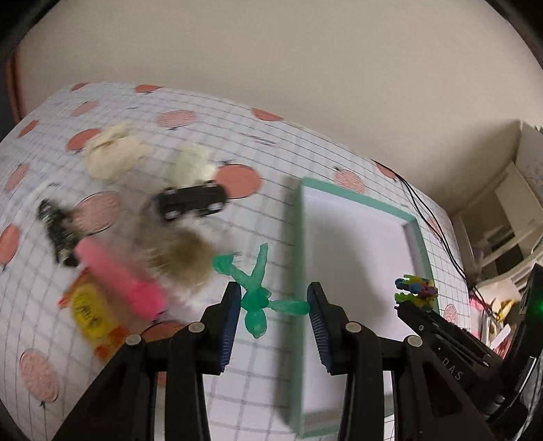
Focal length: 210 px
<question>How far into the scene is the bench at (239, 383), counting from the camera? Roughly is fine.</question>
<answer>15 centimetres.</answer>
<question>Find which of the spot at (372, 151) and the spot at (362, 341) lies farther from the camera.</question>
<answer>The spot at (372, 151) is further.</answer>
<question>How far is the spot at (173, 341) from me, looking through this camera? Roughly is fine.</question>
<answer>Its depth is about 6 centimetres.</answer>
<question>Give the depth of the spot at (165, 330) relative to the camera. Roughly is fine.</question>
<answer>15 centimetres, roughly.</answer>
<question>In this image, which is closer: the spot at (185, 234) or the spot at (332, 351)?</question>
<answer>Looks like the spot at (332, 351).</answer>
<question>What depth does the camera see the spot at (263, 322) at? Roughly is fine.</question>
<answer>Roughly 11 centimetres.</answer>
